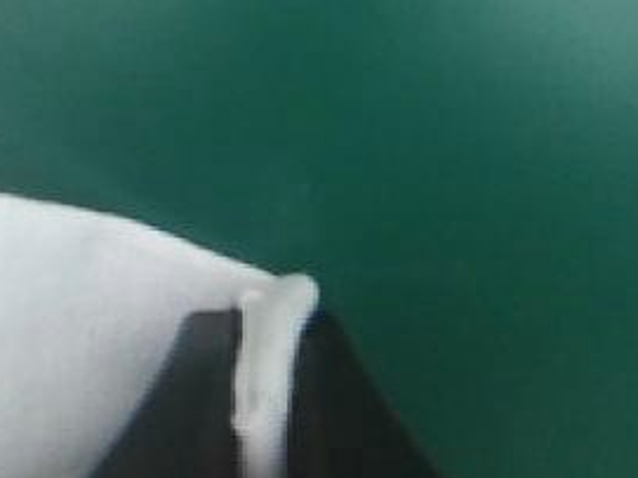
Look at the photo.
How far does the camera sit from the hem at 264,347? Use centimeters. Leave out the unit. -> 11.1
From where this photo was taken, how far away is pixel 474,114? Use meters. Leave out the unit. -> 0.111
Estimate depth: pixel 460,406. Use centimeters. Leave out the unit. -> 12.4
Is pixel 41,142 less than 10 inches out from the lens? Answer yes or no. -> Yes
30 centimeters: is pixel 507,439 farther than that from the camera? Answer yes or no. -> No
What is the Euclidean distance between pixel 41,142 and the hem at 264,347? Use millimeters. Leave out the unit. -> 29
